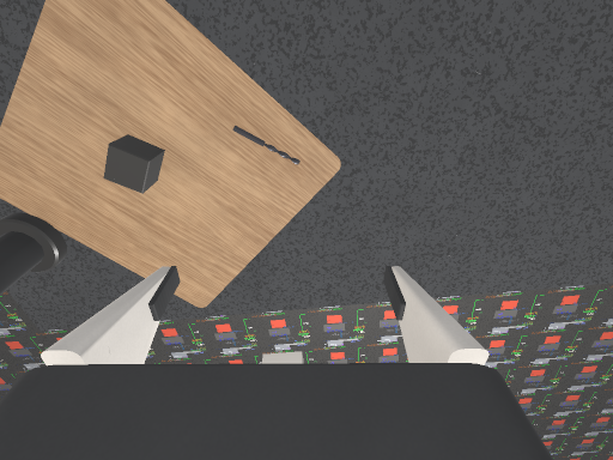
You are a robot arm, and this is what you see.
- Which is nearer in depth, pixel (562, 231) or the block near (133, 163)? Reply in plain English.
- From the camera's viewpoint, the closer of pixel (562, 231) and the block near (133, 163) is the block near (133, 163).
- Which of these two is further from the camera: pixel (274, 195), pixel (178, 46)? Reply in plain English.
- Between pixel (274, 195) and pixel (178, 46), the more distant from the lens is pixel (274, 195).
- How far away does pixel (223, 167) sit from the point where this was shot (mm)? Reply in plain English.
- The distance from the camera to pixel (223, 167) is 386 mm.
